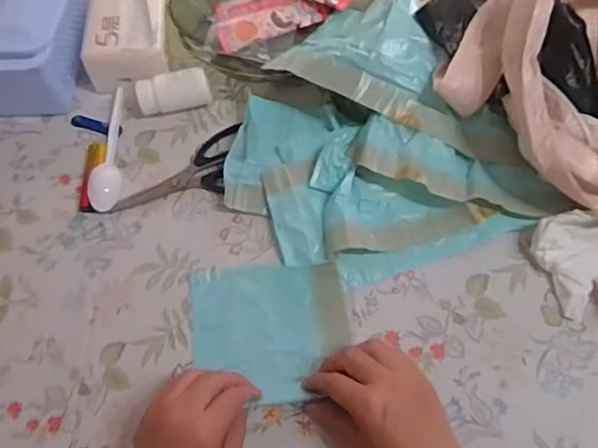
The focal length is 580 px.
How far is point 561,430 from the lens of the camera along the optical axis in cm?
48.1

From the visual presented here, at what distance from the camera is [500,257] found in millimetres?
552

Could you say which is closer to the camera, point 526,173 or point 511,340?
point 511,340

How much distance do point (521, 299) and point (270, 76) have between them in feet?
1.116

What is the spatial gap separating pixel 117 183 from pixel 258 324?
0.219 meters

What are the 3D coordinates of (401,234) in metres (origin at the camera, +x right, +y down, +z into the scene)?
(0.102, 0.010, 0.572)

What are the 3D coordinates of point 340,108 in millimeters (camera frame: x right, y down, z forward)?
(46, -130, 645)

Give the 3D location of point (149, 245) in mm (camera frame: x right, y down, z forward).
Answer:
(-151, 22, 585)

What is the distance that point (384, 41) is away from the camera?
22.95 inches

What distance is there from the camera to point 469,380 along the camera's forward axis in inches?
19.93

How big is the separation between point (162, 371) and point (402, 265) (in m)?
0.246

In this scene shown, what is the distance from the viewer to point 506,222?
56.0cm

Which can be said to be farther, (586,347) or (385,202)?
(385,202)

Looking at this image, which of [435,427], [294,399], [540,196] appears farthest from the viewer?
[540,196]

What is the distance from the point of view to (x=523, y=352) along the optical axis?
1.683 ft

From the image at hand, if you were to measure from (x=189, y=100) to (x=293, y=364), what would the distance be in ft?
1.029

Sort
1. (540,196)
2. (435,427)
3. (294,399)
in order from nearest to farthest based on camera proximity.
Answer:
(435,427) → (294,399) → (540,196)

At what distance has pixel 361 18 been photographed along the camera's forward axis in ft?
2.091

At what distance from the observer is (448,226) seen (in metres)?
0.571

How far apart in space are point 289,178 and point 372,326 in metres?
0.171

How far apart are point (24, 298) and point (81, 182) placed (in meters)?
0.132

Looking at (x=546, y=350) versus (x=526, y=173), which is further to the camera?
(x=526, y=173)

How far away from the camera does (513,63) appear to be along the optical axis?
1.721ft
